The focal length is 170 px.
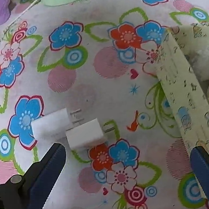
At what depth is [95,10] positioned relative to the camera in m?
0.326

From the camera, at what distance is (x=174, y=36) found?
16.6 cm

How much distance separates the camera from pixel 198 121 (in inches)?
5.41

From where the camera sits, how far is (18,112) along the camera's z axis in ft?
0.882

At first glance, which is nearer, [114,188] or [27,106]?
[114,188]

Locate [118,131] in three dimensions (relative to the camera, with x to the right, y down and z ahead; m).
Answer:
(0.019, 0.038, 0.230)

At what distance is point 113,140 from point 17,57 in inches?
10.74

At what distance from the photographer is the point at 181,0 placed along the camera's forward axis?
30.5 cm

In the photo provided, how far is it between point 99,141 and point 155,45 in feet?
0.626

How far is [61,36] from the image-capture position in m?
0.312

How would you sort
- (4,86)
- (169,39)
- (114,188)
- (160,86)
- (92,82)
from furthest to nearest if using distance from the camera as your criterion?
1. (4,86)
2. (92,82)
3. (160,86)
4. (114,188)
5. (169,39)

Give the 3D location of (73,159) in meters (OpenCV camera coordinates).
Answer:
(-0.047, 0.079, 0.227)

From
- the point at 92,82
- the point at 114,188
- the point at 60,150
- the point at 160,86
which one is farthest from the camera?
the point at 92,82

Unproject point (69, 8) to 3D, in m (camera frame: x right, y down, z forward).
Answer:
(-0.091, -0.228, 0.343)

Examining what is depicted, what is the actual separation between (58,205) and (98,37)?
0.967 ft

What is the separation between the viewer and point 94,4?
334 mm

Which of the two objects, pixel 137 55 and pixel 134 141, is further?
pixel 137 55

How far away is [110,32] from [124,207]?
0.975ft

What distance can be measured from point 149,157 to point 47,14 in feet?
1.278

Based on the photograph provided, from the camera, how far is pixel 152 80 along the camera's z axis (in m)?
0.247

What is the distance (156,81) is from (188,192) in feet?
0.580

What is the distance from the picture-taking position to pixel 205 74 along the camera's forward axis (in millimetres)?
184

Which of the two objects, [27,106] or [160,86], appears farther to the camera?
[27,106]
